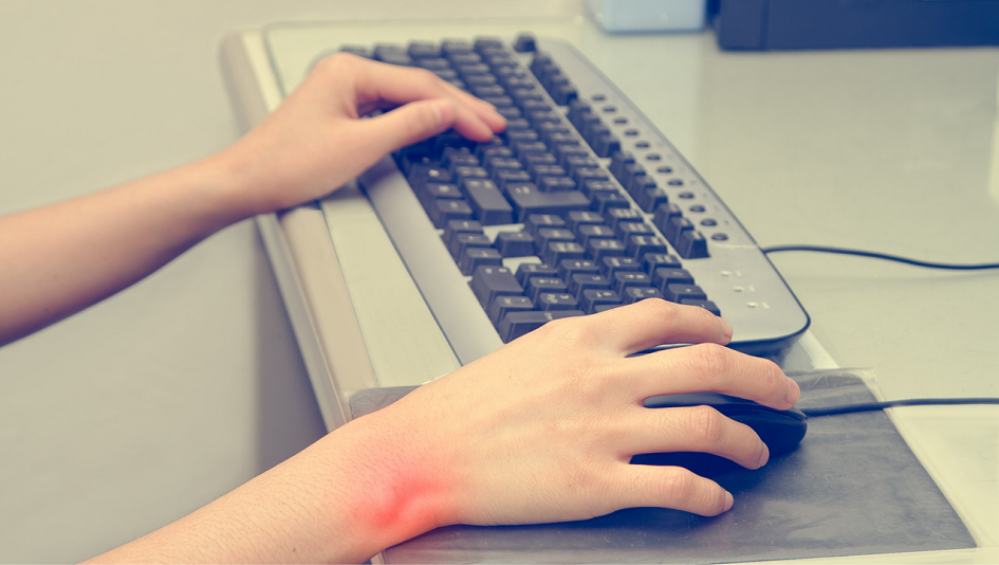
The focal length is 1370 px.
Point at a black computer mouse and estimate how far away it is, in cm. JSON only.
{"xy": [739, 412], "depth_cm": 65.1}
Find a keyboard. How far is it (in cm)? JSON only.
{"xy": [562, 208], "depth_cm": 82.2}
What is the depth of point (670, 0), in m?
1.23
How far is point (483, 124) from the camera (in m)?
0.93
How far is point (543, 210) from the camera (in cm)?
81.8
